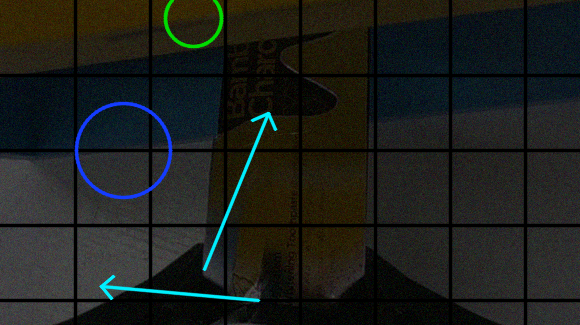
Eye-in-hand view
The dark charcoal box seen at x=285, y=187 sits 1.4 inches from the gripper's fingertips.
